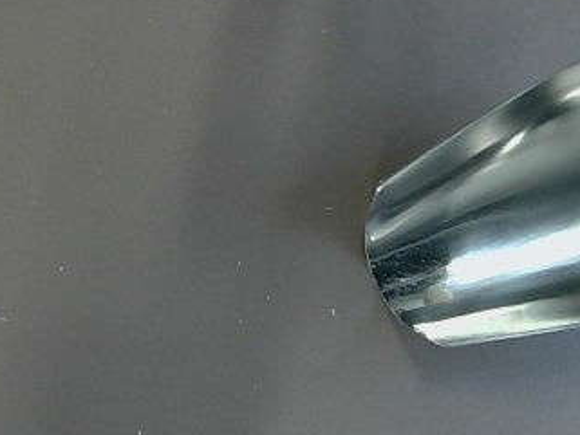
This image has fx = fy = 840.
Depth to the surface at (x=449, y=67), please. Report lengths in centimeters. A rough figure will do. approximately 36 centimeters
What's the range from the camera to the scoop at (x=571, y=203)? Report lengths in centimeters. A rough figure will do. approximately 33 centimeters
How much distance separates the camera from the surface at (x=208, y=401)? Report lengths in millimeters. approximately 342 millimeters
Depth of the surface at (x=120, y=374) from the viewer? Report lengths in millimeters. approximately 344 millimeters
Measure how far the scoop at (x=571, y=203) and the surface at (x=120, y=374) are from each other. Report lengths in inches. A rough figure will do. approximately 8 inches
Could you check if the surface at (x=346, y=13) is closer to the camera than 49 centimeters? yes
